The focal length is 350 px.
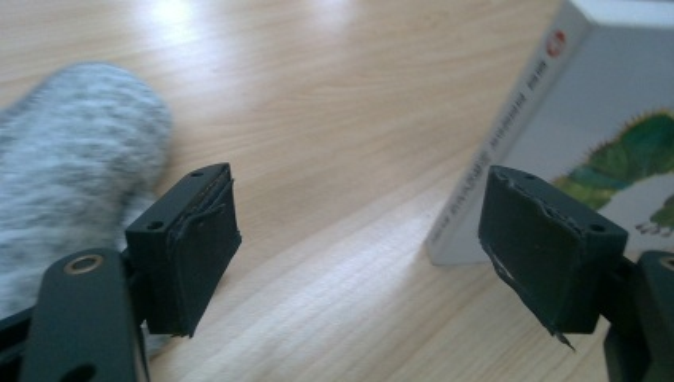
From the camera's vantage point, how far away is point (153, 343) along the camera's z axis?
0.457 ft

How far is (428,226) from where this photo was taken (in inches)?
7.75

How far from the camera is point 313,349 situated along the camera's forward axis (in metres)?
0.152

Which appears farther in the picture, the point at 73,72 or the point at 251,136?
the point at 251,136

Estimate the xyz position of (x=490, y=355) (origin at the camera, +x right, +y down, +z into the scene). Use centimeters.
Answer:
(7.1, 7.6, 15.8)

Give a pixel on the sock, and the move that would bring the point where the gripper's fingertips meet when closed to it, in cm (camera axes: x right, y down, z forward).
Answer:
(72,167), offset (-10.6, -1.6, 1.1)

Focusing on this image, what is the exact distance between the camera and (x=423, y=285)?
0.574 feet

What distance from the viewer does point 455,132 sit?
24.8 centimetres

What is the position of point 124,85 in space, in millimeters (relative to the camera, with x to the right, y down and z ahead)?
(-106, -53, 170)

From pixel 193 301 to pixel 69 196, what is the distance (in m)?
0.080

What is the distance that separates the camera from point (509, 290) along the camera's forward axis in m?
0.178

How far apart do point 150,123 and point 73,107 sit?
0.031 metres

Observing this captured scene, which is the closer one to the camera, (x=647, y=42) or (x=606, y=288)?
(x=606, y=288)

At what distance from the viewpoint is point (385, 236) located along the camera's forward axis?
190 millimetres

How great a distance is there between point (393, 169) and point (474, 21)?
235mm

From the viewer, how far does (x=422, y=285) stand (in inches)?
6.89

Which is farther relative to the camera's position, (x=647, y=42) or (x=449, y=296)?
(x=449, y=296)

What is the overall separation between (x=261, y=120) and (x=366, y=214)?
9.9cm
